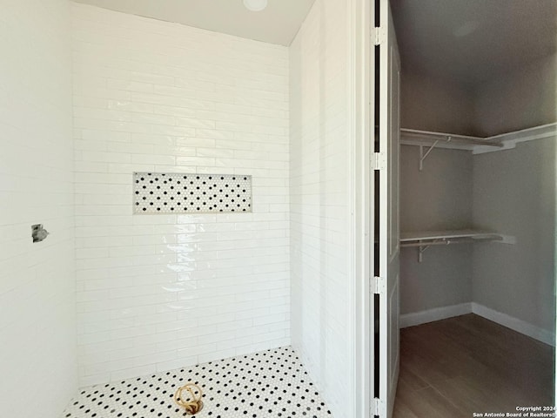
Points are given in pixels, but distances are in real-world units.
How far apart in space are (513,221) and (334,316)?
7.29 ft

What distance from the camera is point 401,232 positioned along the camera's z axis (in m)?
2.31

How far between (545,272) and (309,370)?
6.78 ft

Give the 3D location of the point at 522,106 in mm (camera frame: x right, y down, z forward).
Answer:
(2326, -974, 2182)

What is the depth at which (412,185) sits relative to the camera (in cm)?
239

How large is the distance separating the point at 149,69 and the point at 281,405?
2533mm

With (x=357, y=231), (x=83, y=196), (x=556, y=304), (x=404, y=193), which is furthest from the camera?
(x=404, y=193)

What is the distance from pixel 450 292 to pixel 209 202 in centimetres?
281

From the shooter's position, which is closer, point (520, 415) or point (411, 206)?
point (520, 415)

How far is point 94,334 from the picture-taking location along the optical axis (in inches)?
65.4

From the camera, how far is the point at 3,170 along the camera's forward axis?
101cm

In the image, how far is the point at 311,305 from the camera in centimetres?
173

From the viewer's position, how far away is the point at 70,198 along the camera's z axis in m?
1.57

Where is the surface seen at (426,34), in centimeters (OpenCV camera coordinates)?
(118, -138, 182)

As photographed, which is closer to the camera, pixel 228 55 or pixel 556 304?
pixel 556 304

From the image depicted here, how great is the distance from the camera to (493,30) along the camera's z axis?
1.74 metres

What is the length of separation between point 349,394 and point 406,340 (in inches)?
50.9

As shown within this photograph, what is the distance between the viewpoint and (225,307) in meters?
1.95

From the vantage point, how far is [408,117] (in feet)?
7.81

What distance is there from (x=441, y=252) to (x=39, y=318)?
339 centimetres

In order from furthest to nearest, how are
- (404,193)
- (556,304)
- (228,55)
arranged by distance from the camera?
(404,193)
(228,55)
(556,304)

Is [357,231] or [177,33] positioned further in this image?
[177,33]

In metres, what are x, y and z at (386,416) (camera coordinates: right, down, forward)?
(0.57, 1.10, 1.21)
